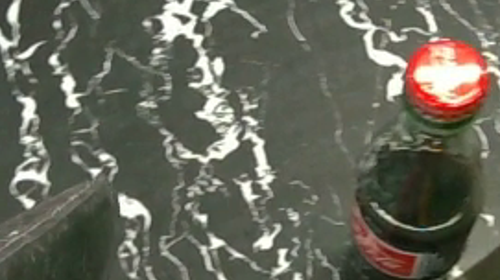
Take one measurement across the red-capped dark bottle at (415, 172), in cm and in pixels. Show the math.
Real size: about 5.4 cm
Endpoints: (367, 151), (482, 201)
Apparent size = sqrt((482 - 367)^2 + (201 - 151)^2) = 125 px
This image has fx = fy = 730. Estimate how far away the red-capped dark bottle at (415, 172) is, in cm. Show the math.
Distance from the camera = focal length * real size / apparent size = 730 * 5.4 / 125 = 31.5 cm
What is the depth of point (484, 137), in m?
0.530
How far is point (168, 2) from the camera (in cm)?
58.7
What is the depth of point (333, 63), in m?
0.560
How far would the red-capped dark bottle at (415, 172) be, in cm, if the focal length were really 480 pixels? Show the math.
Distance from the camera = focal length * real size / apparent size = 480 * 5.4 / 125 = 20.7 cm
